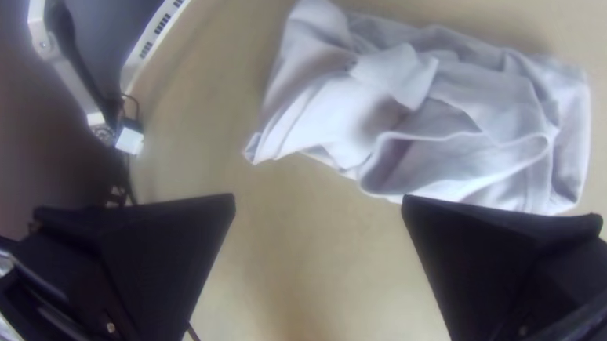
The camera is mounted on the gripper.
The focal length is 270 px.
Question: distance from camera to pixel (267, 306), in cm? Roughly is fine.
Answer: 28 cm

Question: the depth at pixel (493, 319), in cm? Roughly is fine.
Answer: 5 cm

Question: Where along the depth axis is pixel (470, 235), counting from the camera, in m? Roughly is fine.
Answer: 0.06 m

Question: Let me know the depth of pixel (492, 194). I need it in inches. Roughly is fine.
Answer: 5 in

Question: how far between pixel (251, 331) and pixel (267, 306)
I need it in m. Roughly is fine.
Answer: 0.05 m

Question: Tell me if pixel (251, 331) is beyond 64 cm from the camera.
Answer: no

